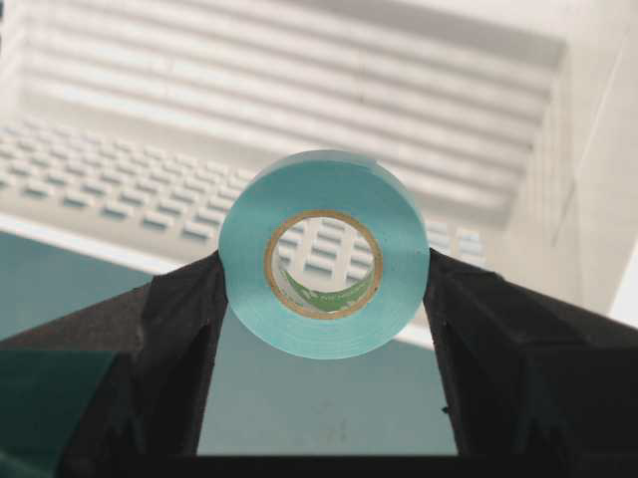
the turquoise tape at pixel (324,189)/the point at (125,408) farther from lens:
the turquoise tape at pixel (324,189)
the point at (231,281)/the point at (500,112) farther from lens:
the point at (500,112)
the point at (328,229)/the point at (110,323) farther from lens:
the point at (328,229)
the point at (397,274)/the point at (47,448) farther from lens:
the point at (397,274)
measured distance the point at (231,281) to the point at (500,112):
20.2 cm
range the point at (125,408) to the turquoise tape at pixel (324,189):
7.4 cm
